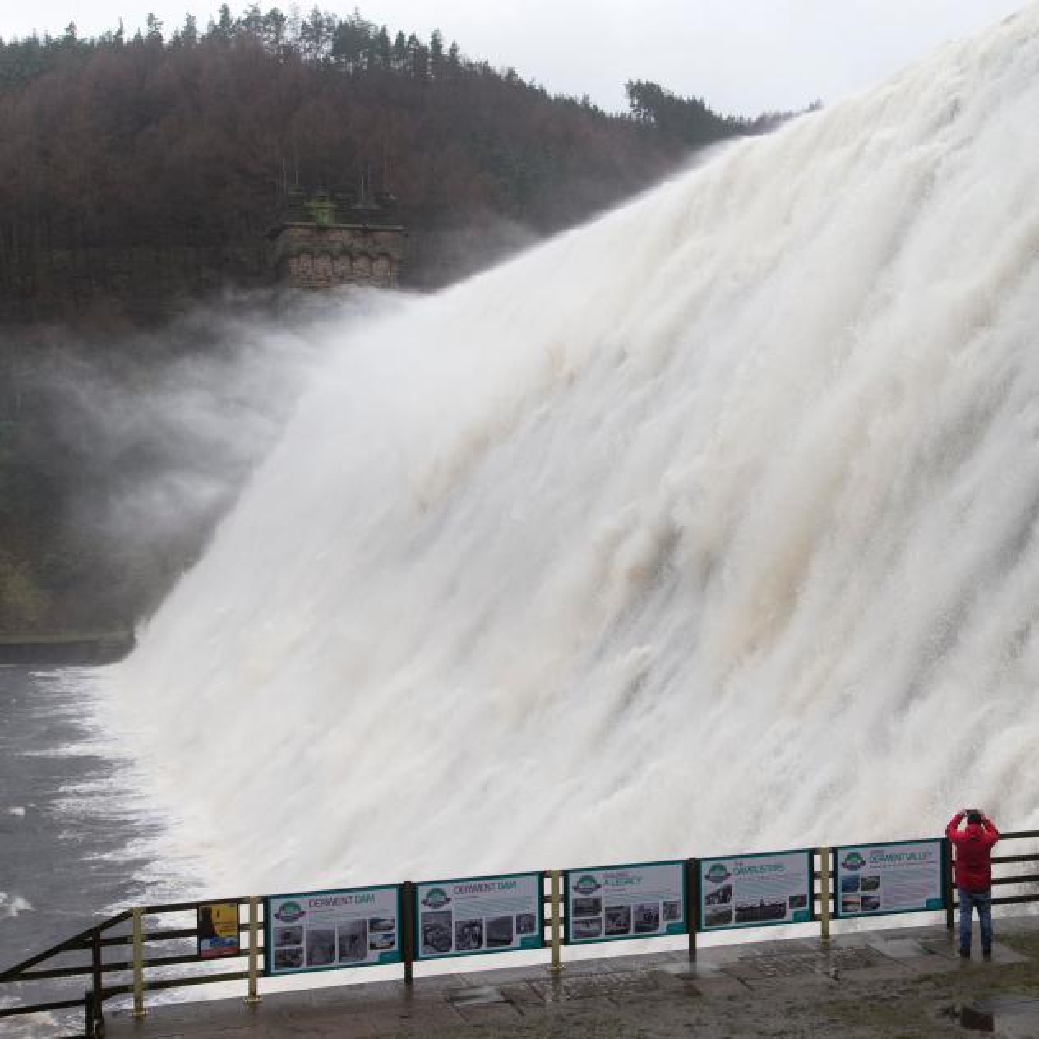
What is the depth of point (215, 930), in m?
10.797
